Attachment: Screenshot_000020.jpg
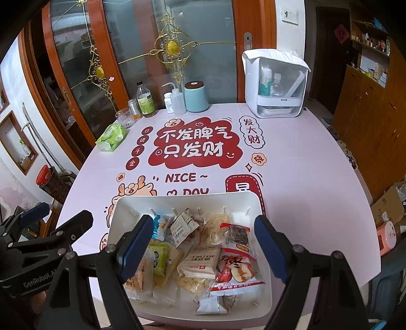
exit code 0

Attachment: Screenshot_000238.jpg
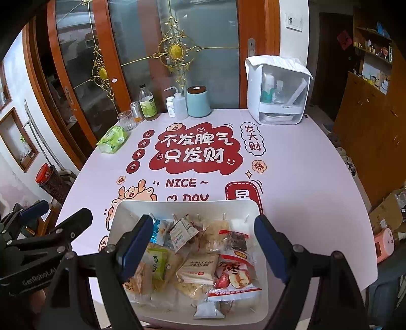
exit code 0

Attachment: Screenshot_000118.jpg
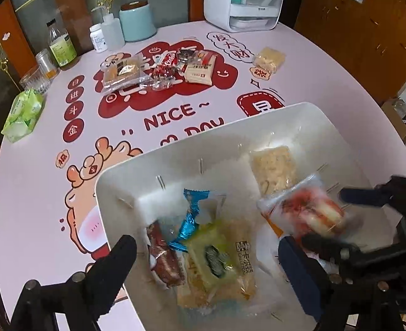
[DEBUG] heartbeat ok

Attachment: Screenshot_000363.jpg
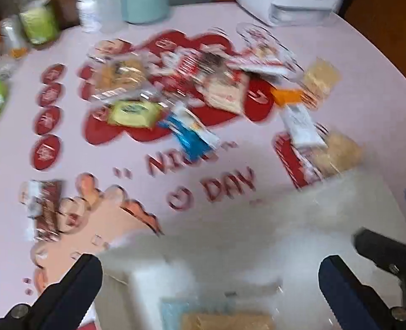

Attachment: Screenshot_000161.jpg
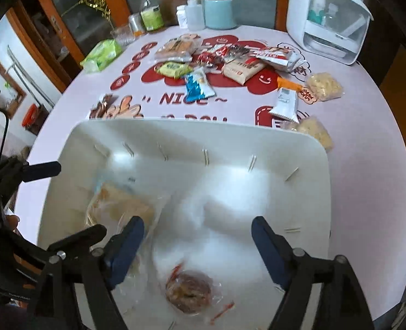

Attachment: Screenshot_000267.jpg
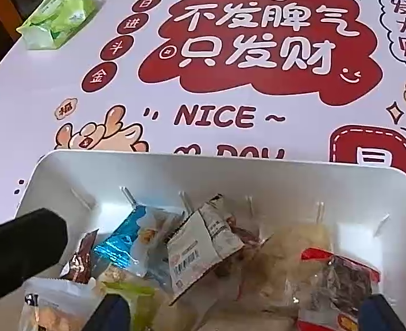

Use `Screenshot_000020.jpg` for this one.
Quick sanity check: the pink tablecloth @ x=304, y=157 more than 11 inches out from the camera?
Yes

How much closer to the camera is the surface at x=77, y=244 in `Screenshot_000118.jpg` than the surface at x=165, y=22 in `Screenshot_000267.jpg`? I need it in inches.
13 inches

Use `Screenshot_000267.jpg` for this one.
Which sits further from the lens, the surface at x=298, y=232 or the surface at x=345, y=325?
The surface at x=298, y=232

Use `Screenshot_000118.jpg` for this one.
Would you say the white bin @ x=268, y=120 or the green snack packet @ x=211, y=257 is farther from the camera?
The white bin

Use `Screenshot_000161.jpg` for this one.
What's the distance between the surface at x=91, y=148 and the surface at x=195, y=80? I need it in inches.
9 inches

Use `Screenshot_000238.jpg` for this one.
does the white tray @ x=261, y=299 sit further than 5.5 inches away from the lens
Yes

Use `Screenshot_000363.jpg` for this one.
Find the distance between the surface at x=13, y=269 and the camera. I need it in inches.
10 inches

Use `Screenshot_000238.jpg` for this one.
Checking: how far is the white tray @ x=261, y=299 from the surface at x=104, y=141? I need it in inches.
30 inches

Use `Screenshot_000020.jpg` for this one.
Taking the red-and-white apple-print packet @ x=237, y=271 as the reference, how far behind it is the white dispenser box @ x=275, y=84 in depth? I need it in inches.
11 inches

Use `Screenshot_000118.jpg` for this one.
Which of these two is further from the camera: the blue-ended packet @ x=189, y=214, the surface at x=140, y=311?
The blue-ended packet @ x=189, y=214

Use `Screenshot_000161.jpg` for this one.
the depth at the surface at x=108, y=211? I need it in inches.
7 inches

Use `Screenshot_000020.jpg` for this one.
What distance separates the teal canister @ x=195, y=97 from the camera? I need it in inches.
25 inches

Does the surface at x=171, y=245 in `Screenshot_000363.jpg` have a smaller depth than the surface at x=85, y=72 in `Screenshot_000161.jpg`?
Yes

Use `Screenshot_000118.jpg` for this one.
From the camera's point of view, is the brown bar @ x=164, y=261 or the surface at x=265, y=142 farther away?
The surface at x=265, y=142

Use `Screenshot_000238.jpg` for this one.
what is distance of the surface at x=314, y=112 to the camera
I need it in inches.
88 inches

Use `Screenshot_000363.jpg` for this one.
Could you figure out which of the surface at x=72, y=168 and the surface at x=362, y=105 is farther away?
The surface at x=362, y=105

